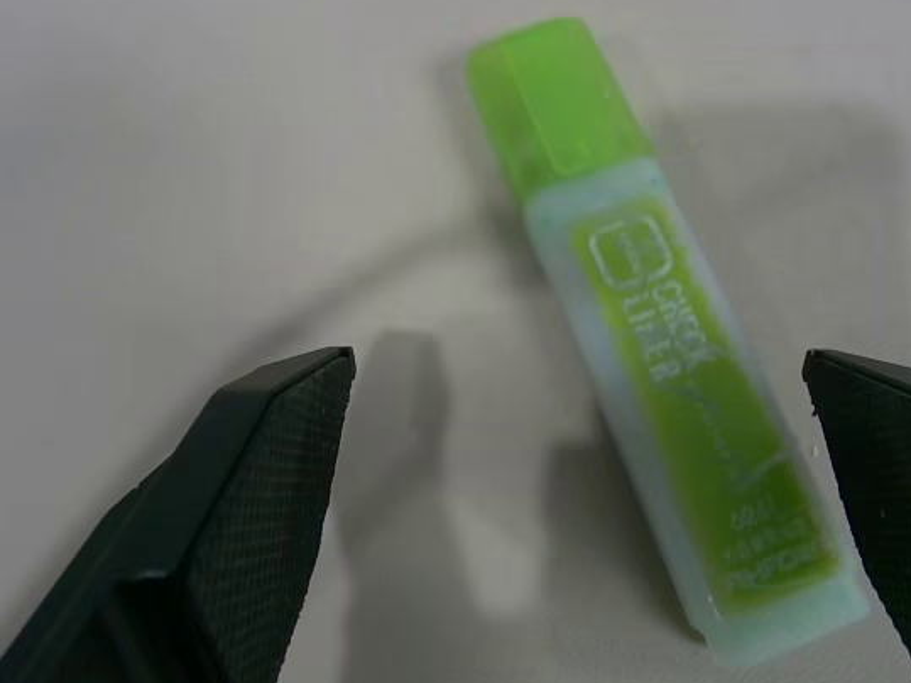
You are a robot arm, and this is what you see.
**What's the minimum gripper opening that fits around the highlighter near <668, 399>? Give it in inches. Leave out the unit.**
0.9

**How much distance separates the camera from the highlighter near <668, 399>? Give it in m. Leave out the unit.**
0.098

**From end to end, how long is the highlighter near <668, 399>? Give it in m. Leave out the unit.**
0.106

